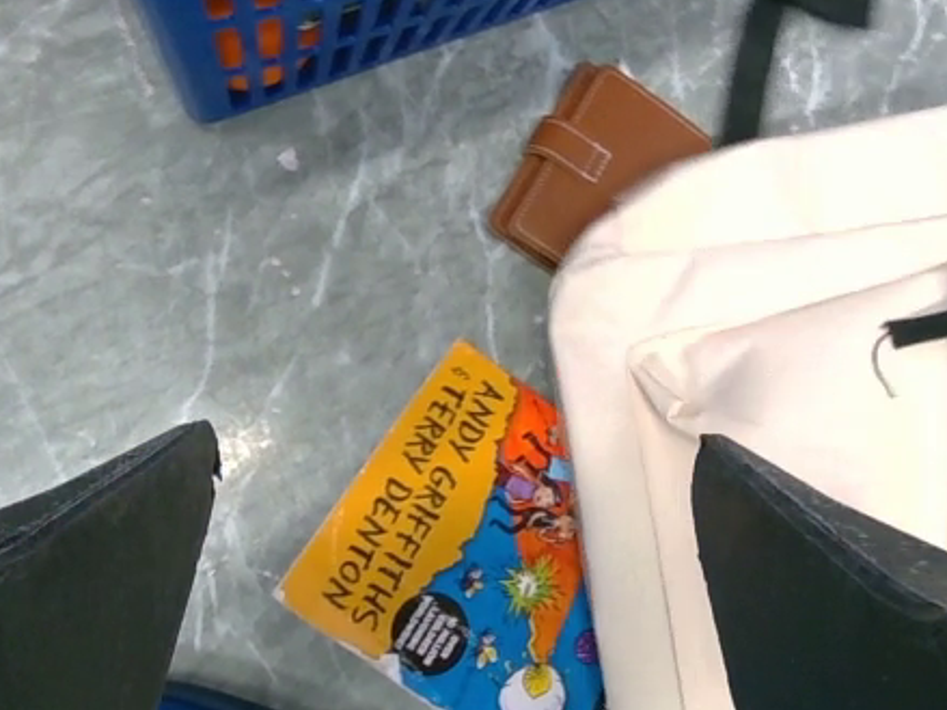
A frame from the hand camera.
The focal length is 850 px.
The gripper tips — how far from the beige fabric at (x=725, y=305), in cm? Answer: 20.9 centimeters.
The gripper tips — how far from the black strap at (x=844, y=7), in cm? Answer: 43.9 centimeters.
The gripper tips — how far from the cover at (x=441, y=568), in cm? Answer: 20.4 centimeters.
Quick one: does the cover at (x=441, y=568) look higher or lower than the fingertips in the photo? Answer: Lower.
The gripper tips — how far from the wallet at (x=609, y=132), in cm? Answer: 28.8 centimeters.
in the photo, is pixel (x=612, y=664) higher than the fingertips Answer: No.
